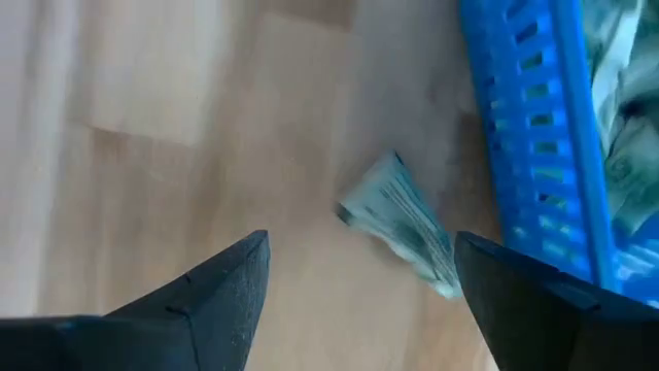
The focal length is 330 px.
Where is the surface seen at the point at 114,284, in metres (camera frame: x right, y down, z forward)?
(-0.076, 0.034, 0.114)

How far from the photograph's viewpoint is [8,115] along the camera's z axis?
107 millimetres

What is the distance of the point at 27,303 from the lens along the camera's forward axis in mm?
112

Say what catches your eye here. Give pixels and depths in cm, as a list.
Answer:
- basket wall (530, 134): 9.0 cm

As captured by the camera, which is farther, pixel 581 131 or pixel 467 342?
pixel 467 342

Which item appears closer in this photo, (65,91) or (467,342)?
(65,91)

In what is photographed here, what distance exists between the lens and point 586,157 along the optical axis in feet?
0.230

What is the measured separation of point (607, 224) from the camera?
2.84 inches

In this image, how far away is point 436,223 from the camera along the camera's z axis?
0.385 feet

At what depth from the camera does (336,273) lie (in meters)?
0.123

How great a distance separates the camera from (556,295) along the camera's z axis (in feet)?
0.214

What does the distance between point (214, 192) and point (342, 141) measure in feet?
0.157

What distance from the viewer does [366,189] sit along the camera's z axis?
11.9 centimetres

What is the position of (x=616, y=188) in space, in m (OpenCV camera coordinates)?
(0.101, 0.001, 0.118)

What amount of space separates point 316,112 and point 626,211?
0.119 m

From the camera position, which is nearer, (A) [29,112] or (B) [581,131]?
(B) [581,131]

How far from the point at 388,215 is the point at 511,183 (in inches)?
1.64

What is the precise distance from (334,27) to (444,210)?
0.253 feet
